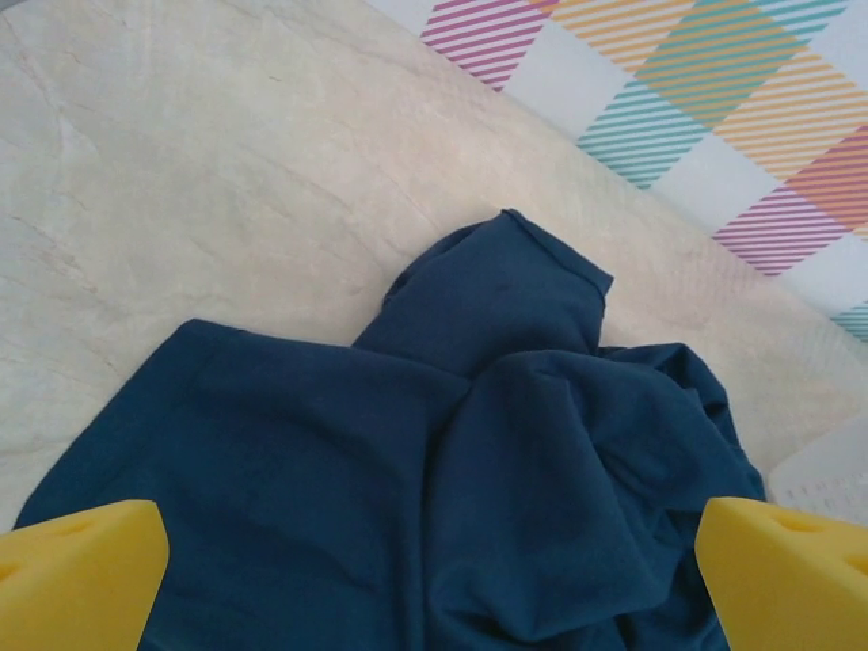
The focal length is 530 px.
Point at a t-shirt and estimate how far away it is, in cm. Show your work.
Position in the image: (448, 448)
Edges: (83, 431), (735, 431)
Size in the image = 735 − 83 = 652 px
Real size ≈ 32.7 cm
Depth = focal length × real size / size in the image = 530 × 32.7 / 652 = 26.6 cm
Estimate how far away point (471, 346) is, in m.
0.288
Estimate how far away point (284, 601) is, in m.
0.216
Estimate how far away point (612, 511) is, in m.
0.224
